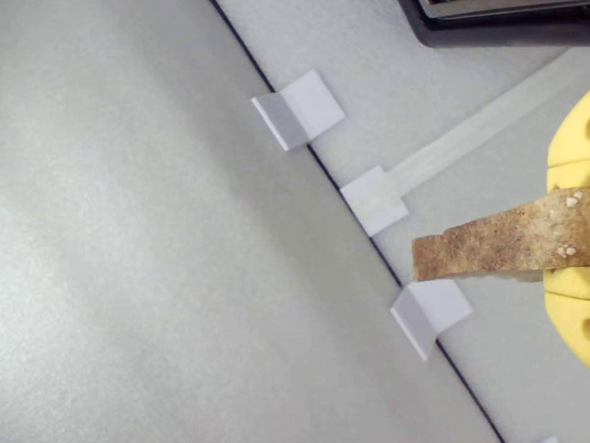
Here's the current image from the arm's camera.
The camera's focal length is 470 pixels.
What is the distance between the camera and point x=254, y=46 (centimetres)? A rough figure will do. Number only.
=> 57
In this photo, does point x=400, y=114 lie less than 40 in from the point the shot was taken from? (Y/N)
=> Y
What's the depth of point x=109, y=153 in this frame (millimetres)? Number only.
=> 420
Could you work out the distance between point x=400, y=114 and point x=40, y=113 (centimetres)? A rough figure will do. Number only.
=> 40
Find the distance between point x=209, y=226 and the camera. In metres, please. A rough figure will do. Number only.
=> 0.43
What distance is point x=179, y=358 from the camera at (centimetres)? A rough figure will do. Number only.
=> 38
